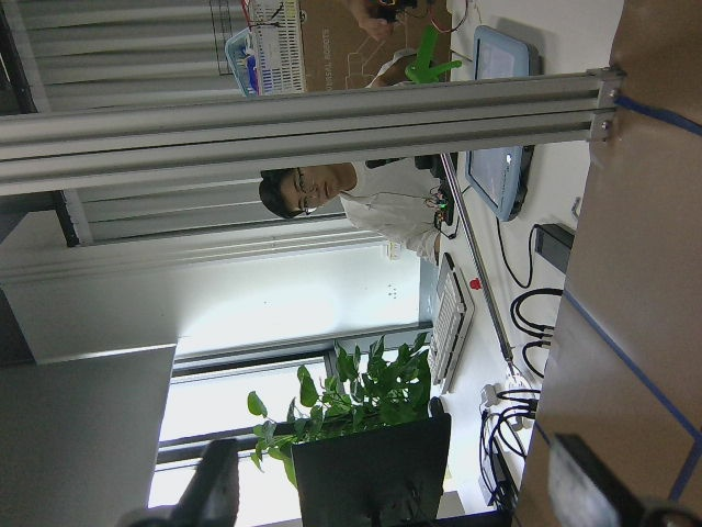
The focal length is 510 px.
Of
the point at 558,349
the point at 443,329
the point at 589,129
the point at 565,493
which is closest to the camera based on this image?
the point at 565,493

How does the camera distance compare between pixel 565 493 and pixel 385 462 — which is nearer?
pixel 565 493

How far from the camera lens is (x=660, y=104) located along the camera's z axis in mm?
444

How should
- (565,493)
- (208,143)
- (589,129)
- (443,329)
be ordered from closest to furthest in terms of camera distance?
1. (565,493)
2. (208,143)
3. (589,129)
4. (443,329)

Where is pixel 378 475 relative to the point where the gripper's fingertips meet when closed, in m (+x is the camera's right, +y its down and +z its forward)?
(0.041, 0.376, 0.882)

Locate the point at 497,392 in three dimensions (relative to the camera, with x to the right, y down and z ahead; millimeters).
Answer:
(314, 281, 1111)

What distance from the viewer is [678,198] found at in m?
0.439

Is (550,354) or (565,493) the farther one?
(550,354)

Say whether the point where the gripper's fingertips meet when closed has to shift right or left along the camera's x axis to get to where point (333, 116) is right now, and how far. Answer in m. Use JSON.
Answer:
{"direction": "left", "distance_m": 0.029}

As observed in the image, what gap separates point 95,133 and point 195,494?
0.399 meters

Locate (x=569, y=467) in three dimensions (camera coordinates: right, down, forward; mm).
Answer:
(56, 53, 132)

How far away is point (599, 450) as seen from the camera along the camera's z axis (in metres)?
0.610

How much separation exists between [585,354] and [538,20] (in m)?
0.500

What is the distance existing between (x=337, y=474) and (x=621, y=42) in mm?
870

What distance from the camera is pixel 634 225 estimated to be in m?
0.498

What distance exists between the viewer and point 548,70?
756 millimetres

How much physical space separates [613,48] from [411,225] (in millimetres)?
1225

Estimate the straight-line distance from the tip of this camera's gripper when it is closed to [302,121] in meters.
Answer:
0.352

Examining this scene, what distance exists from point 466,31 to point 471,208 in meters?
0.364

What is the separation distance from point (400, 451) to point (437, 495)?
0.650 feet

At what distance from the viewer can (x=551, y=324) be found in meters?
0.819

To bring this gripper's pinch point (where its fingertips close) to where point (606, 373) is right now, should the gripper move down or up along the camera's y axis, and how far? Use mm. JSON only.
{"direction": "down", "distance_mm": 67}

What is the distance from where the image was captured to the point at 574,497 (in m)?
0.129

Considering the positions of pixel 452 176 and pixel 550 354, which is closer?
pixel 550 354

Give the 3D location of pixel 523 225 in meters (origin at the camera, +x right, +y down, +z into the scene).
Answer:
(0.298, -0.066, 0.894)

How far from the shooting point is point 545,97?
484 millimetres

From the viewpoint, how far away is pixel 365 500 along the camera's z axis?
107.8cm
